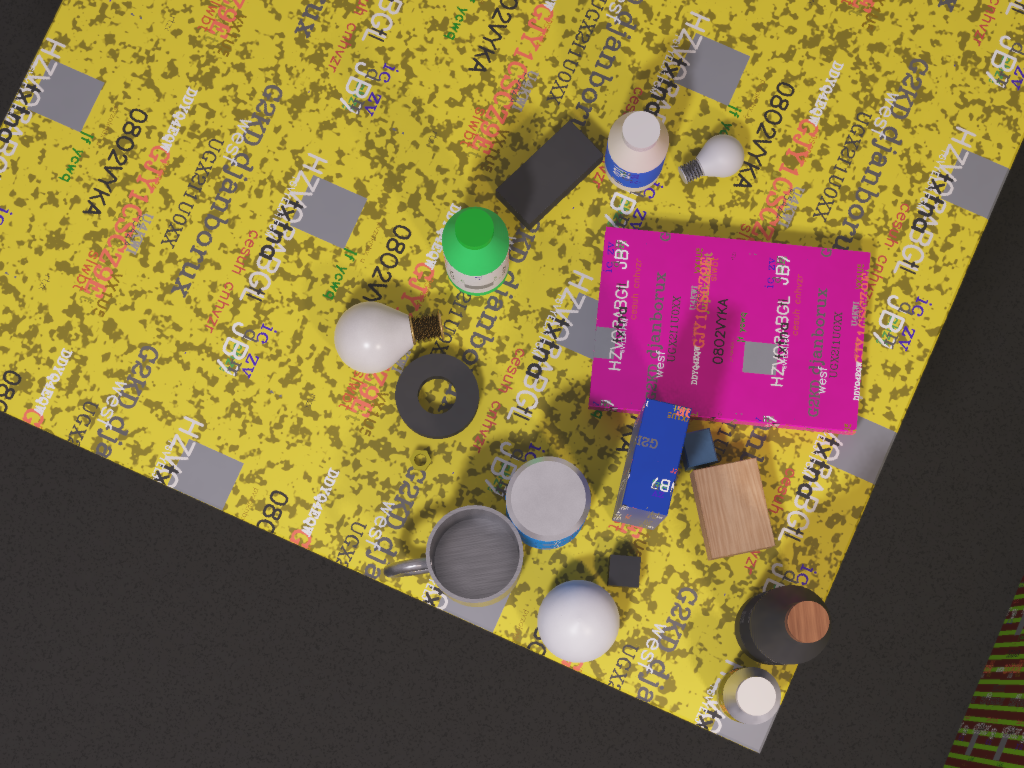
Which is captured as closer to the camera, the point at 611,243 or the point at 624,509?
the point at 624,509

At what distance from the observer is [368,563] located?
5.950 ft

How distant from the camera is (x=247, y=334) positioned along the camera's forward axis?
183.9 cm

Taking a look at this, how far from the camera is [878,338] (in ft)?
6.031

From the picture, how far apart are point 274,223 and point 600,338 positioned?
0.959 ft

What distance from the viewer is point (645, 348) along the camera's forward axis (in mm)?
1814

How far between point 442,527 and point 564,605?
4.53 inches

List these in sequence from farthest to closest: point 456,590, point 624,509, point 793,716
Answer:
point 793,716 → point 456,590 → point 624,509

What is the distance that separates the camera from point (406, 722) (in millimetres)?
2690

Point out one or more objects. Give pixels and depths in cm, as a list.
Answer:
- block (549, 175): 182.8 cm
- can (548, 502): 169.8 cm

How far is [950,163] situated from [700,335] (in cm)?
26.3

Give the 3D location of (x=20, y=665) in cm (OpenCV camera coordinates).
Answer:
(-60.4, 34.6, 269.9)

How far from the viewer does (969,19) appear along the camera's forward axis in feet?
6.148

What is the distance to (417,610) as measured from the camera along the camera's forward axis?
2708mm

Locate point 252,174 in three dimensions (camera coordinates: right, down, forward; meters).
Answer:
(-0.219, -0.177, 1.856)

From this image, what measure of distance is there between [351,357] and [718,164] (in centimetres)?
34.4

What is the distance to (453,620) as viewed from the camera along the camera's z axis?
270.6 cm

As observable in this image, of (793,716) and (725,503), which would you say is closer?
(725,503)
